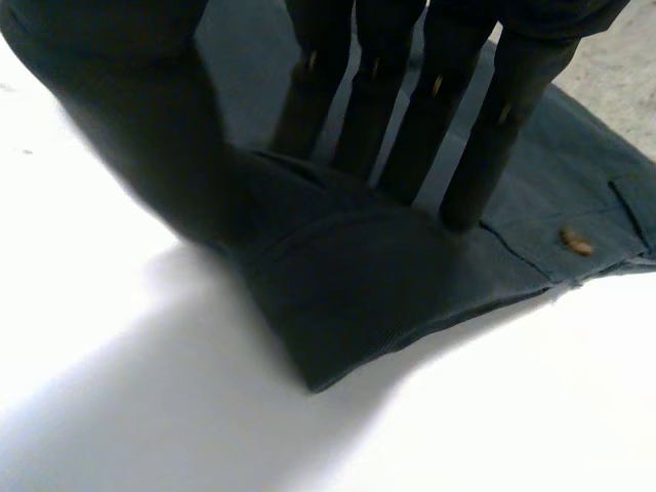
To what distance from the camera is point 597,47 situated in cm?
56.7

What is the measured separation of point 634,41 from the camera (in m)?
0.542

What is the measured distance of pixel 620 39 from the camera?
1.802 ft

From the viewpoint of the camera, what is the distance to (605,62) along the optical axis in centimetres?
56.7
